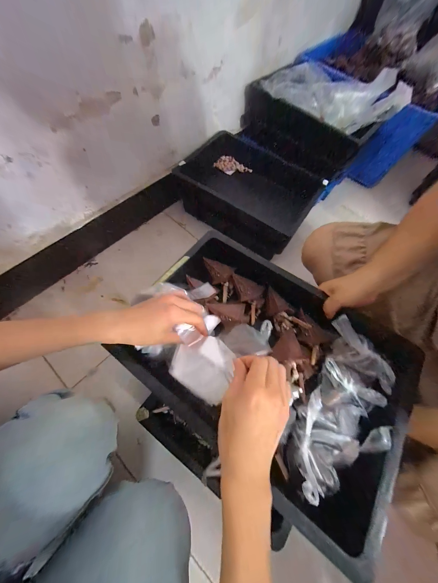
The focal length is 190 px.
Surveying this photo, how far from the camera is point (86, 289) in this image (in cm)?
65.8

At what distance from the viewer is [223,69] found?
65.8 centimetres

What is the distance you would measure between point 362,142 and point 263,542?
985mm

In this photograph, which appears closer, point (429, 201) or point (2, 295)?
point (429, 201)

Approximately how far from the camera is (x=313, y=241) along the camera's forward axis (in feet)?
1.499

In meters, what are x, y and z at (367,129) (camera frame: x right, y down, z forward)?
(0.487, -0.534, 0.637)

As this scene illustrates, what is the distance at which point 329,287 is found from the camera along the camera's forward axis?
1.182ft

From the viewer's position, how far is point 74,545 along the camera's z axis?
0.638 ft

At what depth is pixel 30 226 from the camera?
48.2cm

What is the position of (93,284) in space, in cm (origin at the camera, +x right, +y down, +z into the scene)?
(-43.1, -2.5, 66.6)

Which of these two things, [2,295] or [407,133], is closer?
[2,295]

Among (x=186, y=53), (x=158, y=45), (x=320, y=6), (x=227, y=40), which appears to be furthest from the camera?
(x=320, y=6)

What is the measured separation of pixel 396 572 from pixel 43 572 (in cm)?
86.7

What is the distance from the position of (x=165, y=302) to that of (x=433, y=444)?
0.452 meters

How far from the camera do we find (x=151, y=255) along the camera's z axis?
71.3cm

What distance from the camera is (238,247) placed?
1.367ft

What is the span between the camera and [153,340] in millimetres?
266

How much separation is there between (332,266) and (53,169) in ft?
2.191

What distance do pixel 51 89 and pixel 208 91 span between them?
1.962 feet

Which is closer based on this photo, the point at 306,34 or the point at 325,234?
the point at 325,234

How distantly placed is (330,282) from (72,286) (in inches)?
29.34

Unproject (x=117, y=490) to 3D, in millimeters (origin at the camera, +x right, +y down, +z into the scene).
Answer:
(-119, 232, 226)

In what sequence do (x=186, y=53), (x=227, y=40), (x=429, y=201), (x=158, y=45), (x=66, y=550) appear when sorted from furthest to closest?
(x=227, y=40) → (x=186, y=53) → (x=158, y=45) → (x=429, y=201) → (x=66, y=550)
